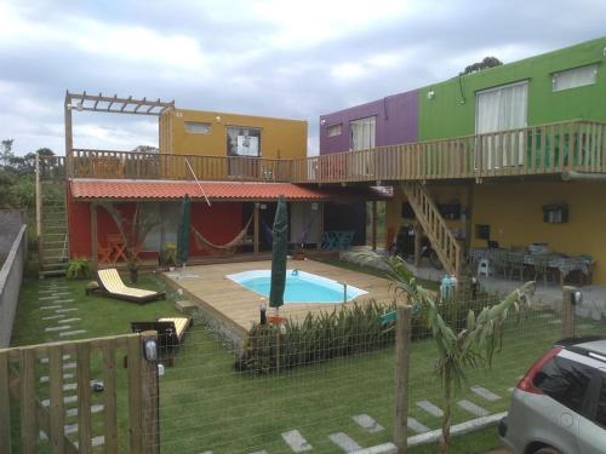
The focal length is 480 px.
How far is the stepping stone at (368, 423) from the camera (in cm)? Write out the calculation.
Opposite edges: (356, 414), (378, 432)
True span ≈ 29.5 cm
Span in pixels = √((378 - 356)² + (432 - 414)²) = 28 px
Distance = focal length · true span / span in pixels = 480 · 29.5 / 28 = 505.7 cm
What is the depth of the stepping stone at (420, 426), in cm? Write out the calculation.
Opposite edges: (408, 417), (429, 430)
True span ≈ 26.8 cm
Span in pixels = √((429 - 408)² + (430 - 417)²) = 25 px
Distance = focal length · true span / span in pixels = 480 · 26.8 / 25 = 514.6 cm
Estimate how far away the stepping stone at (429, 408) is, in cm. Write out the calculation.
Opposite edges: (418, 401), (442, 416)
True span ≈ 32.3 cm
Span in pixels = √((442 - 418)² + (416 - 401)²) = 28 px
Distance = focal length · true span / span in pixels = 480 · 32.3 / 28 = 553.7 cm
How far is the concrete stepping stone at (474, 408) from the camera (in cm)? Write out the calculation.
Opposite edges: (458, 401), (487, 415)
True span ≈ 36.9 cm
Span in pixels = √((487 - 458)² + (415 - 401)²) = 32 px
Distance = focal length · true span / span in pixels = 480 · 36.9 / 32 = 553.5 cm
